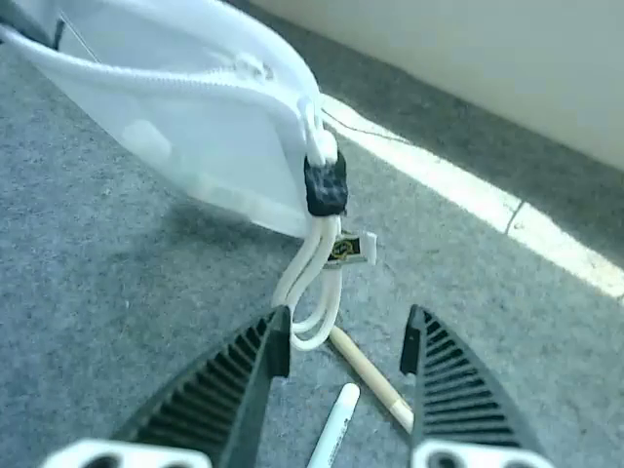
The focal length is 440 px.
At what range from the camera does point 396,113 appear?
0.46 metres

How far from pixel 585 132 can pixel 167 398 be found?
0.45 m

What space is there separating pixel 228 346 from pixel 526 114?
17.05 inches

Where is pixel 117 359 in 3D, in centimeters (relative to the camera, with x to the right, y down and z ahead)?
(-13.4, 8.1, 28.6)

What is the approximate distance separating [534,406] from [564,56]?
0.982 ft

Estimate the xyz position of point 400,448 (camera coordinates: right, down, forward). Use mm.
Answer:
(44, 124, 255)

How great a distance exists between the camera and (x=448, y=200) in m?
0.38

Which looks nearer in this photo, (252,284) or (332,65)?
(252,284)

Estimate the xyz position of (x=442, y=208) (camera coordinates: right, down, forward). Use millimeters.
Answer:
(101, -22, 376)

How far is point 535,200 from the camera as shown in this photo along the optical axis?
384 millimetres

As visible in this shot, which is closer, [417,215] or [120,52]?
[120,52]

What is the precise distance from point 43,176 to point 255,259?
216 mm

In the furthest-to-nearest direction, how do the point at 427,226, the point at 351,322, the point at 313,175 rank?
the point at 427,226, the point at 351,322, the point at 313,175

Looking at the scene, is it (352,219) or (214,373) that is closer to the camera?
(214,373)

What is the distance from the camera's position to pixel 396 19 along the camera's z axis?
1.584 feet

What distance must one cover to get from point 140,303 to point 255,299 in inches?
3.19

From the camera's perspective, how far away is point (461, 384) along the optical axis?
9.3 centimetres

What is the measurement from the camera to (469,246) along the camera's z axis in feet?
1.15

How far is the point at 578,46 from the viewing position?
375 mm

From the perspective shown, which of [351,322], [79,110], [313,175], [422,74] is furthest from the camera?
[422,74]

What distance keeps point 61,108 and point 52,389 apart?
0.31 m

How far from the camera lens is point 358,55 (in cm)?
53.6

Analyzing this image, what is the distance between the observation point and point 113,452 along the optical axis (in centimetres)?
7.0
